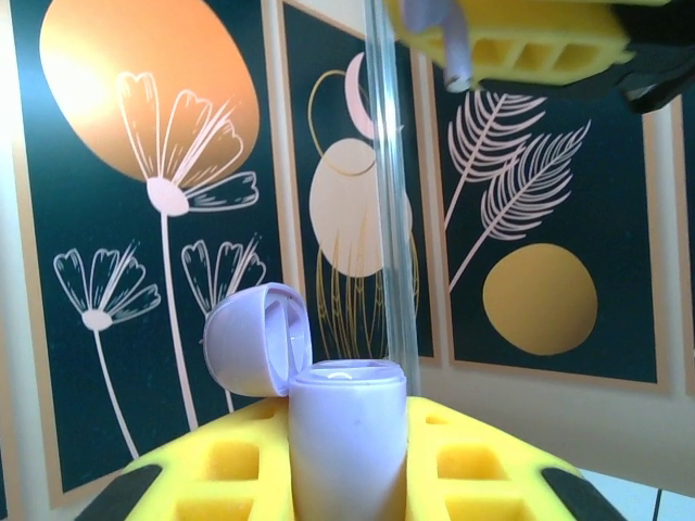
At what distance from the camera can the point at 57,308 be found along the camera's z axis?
1.387ft

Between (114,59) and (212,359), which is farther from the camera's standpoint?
(114,59)

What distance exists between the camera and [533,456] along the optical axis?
6.6 centimetres

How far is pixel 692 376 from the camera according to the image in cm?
56.7

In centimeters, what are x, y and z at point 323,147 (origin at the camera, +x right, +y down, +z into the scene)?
(-3.8, -19.5, 72.4)

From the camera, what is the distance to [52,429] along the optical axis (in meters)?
0.416

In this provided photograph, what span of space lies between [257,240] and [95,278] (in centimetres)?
22.0

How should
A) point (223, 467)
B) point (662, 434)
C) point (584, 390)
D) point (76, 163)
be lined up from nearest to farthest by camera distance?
point (223, 467)
point (76, 163)
point (662, 434)
point (584, 390)

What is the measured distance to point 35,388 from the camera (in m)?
0.407

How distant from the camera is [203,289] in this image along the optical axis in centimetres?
54.7

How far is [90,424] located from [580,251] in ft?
2.224

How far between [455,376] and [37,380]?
64.0 centimetres

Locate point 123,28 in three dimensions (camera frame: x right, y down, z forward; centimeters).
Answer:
(-25.2, -26.5, 48.2)

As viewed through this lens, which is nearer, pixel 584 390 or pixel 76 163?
pixel 76 163

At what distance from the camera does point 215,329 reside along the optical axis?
0.254 ft

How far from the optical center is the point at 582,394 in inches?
25.80

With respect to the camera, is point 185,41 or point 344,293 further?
point 344,293

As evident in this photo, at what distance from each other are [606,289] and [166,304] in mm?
608

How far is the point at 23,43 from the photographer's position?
41.1 centimetres

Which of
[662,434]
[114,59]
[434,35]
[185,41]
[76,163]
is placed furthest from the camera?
[662,434]

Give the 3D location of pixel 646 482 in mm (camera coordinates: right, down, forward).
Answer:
(426, 310, 601)

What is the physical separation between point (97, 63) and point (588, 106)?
642 millimetres

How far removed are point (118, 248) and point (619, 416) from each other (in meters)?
0.712
